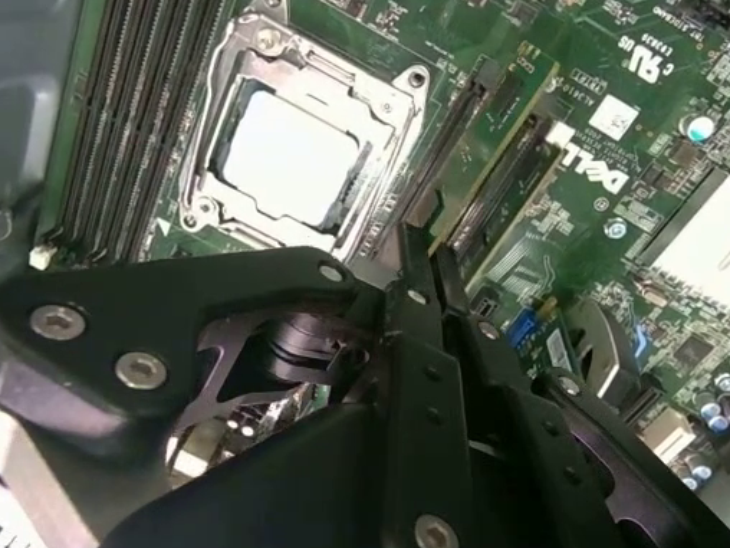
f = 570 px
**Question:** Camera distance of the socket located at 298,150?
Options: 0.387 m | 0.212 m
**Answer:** 0.212 m

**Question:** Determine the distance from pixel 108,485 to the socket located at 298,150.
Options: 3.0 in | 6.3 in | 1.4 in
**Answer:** 6.3 in

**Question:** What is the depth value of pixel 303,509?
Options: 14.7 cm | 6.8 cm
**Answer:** 6.8 cm

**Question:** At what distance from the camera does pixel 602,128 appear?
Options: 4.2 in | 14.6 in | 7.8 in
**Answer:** 7.8 in

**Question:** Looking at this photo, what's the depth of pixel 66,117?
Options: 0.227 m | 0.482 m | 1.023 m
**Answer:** 0.227 m

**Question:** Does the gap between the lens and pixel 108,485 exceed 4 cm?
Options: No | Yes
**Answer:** Yes

